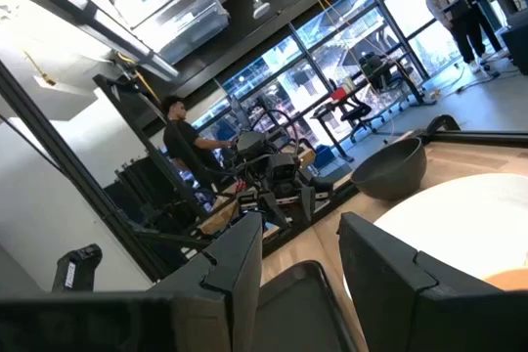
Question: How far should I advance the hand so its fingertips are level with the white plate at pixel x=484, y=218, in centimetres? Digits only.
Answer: 27.0

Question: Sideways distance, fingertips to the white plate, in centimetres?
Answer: 25.8 right

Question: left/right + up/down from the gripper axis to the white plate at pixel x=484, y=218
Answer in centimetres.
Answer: 25.8 right, then 13.9 down

